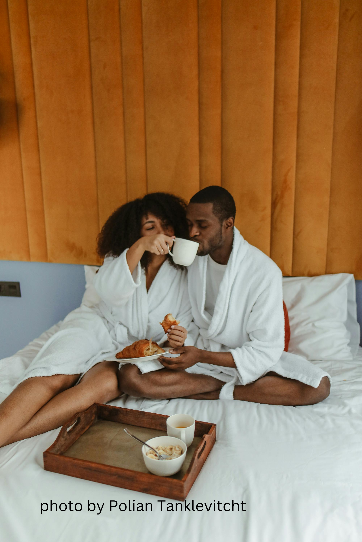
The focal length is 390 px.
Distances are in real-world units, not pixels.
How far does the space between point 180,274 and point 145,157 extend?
71 centimetres

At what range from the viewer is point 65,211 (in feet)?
7.34

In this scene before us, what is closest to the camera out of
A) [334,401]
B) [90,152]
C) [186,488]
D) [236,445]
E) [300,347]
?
[186,488]

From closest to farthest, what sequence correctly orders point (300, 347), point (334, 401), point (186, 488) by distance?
1. point (186, 488)
2. point (334, 401)
3. point (300, 347)

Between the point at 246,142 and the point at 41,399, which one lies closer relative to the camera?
the point at 41,399

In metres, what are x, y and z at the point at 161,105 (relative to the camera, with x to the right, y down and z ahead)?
(-0.10, -0.84, 1.99)

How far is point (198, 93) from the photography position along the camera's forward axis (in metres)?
1.94

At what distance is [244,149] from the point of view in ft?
6.27

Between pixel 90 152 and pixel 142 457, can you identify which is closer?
pixel 142 457

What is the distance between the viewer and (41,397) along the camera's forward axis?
4.38 ft

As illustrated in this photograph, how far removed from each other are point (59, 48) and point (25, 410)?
6.00 ft

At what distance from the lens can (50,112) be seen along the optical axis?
2160 mm

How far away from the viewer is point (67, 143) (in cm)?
217

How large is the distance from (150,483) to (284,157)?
1.50 metres

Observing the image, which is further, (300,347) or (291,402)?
(300,347)

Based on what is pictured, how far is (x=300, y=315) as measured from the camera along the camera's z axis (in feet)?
5.99

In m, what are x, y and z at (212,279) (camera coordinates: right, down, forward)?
(0.14, 0.03, 1.70)

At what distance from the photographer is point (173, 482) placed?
3.08 ft

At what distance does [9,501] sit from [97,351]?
0.73 meters

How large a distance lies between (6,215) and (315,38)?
186 cm

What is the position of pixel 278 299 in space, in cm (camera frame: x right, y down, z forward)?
(37, 11, 151)

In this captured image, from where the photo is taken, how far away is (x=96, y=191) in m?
2.19

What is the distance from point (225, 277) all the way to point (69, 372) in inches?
27.3
